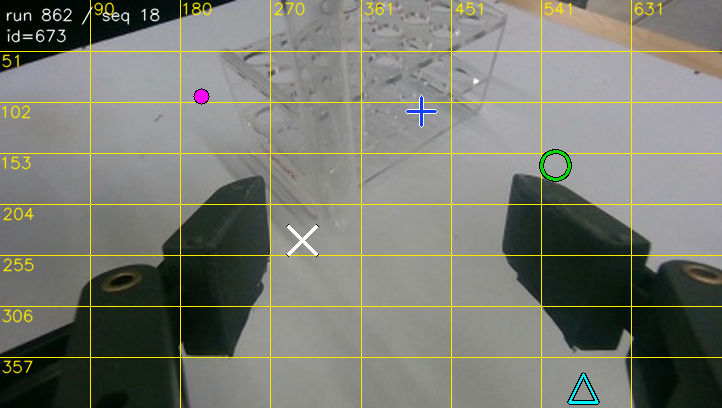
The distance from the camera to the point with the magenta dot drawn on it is 30 cm.
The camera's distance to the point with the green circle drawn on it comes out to 24 cm.
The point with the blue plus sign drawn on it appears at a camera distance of 24 cm.
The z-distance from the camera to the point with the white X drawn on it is 21 cm.
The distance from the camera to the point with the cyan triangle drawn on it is 16 cm.
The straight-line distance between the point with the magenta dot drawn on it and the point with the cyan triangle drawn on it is 31 cm.
